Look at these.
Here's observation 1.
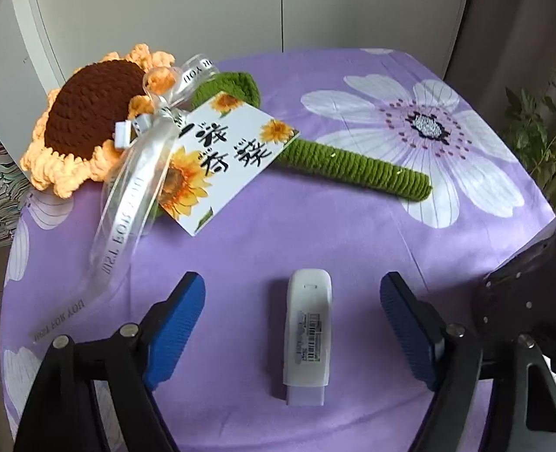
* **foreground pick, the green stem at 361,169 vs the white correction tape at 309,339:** the white correction tape
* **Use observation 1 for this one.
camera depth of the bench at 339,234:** 18 centimetres
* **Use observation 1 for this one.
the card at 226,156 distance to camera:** 18 centimetres
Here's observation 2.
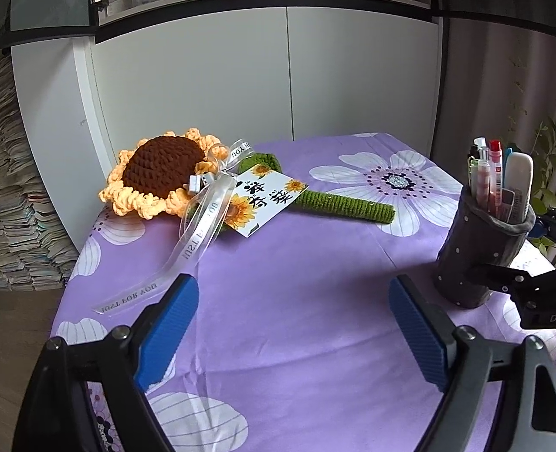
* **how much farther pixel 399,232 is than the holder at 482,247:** 13 centimetres
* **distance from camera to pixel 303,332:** 20 centimetres
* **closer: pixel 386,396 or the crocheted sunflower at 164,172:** pixel 386,396
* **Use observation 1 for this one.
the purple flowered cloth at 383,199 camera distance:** 19 centimetres
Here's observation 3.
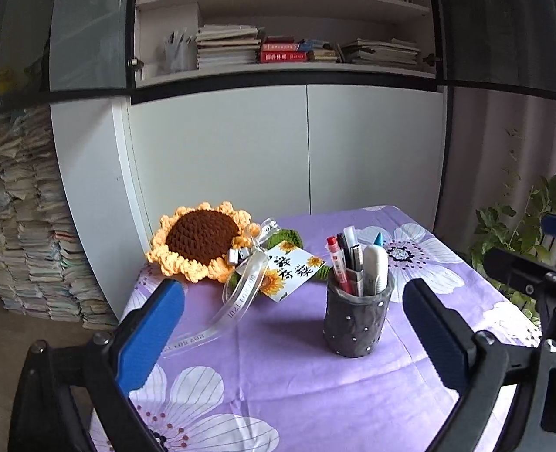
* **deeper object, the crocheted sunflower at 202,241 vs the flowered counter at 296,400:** the crocheted sunflower
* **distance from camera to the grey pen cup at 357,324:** 25 centimetres
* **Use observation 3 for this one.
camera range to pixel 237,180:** 77 centimetres
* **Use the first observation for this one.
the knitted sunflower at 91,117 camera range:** 18 centimetres
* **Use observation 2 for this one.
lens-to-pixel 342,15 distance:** 53 centimetres
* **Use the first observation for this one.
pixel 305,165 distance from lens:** 19 centimetres
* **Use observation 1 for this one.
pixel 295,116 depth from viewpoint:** 25 centimetres
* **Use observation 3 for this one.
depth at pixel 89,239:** 70 centimetres
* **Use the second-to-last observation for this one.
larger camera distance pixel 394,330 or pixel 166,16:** pixel 166,16
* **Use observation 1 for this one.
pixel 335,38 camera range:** 50 centimetres
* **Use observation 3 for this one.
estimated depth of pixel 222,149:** 72 centimetres
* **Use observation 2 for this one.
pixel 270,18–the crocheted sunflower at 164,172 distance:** 49 centimetres
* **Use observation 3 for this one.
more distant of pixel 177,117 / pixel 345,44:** pixel 345,44
